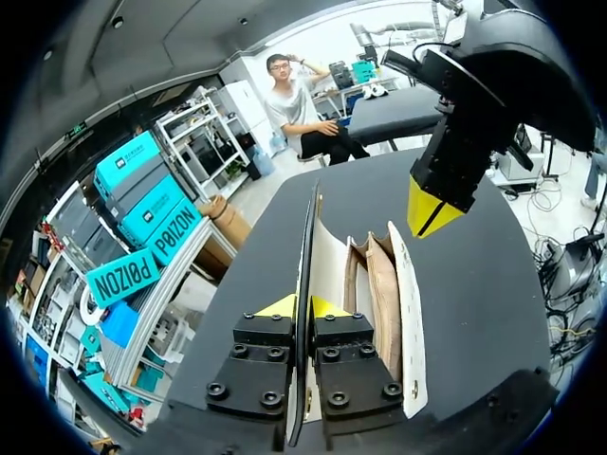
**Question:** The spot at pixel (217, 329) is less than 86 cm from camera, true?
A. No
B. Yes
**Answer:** B. Yes

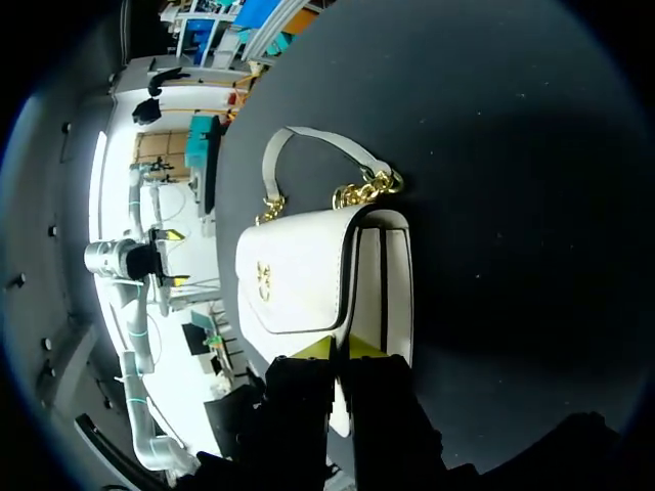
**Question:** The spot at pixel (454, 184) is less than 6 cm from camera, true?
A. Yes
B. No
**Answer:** B. No

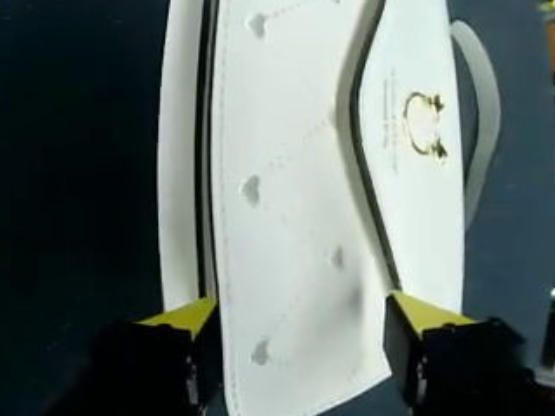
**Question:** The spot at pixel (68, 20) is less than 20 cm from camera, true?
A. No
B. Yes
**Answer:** B. Yes

